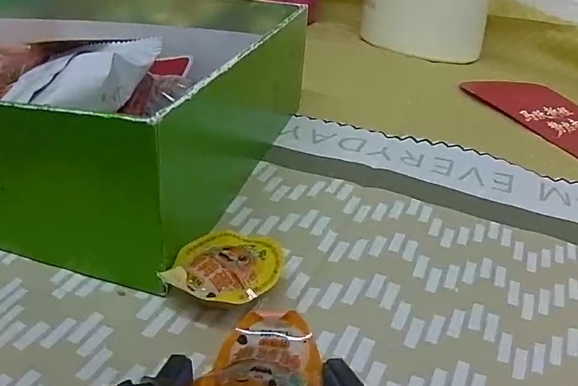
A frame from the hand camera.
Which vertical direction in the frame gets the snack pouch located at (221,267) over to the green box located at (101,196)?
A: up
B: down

A

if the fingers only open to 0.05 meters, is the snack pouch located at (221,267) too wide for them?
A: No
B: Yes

A

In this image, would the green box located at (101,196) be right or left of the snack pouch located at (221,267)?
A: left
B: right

A

